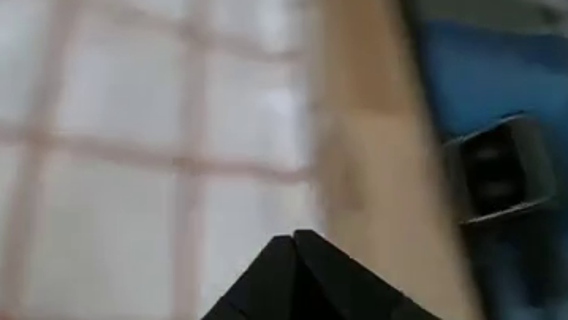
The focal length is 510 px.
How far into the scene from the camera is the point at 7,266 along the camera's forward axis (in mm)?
157

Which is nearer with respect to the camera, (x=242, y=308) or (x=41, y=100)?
(x=242, y=308)

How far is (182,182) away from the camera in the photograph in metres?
0.201

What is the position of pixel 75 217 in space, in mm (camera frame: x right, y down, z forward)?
(-73, 20, 174)

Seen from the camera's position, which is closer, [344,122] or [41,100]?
[41,100]

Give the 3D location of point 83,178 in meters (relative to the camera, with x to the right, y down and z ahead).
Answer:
(-0.073, 0.007, 0.181)

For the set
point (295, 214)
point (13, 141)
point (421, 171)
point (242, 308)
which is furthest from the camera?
point (421, 171)

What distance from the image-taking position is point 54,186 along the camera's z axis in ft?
0.573

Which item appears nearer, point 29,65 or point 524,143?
point 29,65

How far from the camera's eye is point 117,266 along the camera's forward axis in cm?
17.5

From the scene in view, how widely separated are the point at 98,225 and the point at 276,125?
0.094 m

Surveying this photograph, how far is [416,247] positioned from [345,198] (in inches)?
1.78

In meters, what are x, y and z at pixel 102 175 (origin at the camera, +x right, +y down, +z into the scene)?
(-0.067, 0.006, 0.185)

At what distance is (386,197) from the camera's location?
257 mm

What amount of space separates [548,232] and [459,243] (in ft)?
0.144

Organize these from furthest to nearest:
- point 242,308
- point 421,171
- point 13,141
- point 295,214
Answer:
1. point 421,171
2. point 295,214
3. point 13,141
4. point 242,308

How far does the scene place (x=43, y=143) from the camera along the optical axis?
0.179m

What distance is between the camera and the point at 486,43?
2.488 ft

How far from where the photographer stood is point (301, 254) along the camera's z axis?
92 mm

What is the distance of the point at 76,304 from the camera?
0.164 m

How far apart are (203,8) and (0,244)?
0.141 meters

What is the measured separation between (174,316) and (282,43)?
0.479 feet

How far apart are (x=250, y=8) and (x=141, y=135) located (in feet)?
0.321
